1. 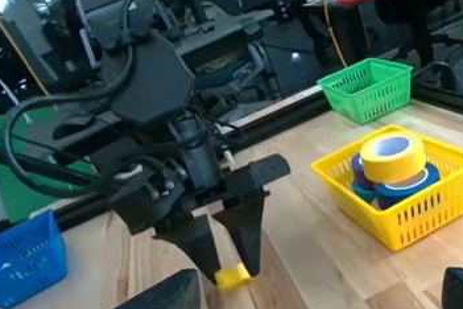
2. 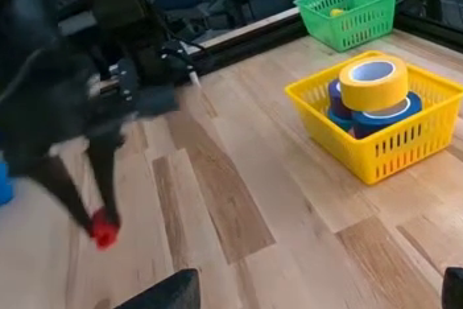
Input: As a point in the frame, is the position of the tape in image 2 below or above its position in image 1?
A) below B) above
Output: B
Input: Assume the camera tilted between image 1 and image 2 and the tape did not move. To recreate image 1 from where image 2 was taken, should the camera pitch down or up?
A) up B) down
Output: A
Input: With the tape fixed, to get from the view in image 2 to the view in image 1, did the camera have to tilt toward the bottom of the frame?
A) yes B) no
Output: B
